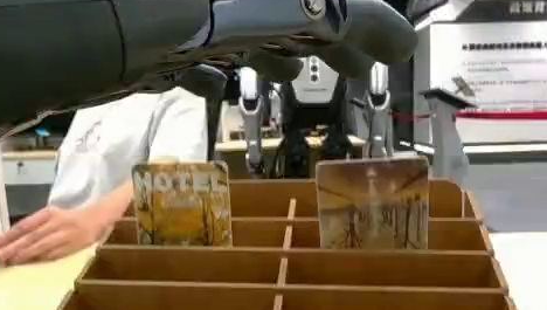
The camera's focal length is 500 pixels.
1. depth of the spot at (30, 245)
608 millimeters.
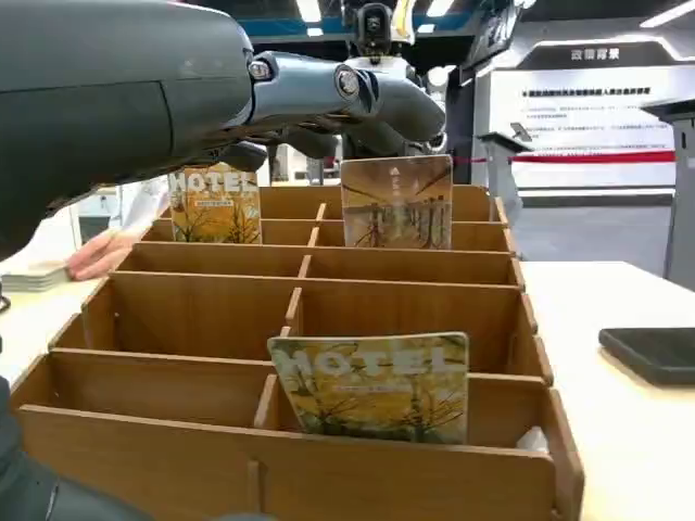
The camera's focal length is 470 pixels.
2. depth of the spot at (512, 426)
167 millimeters.
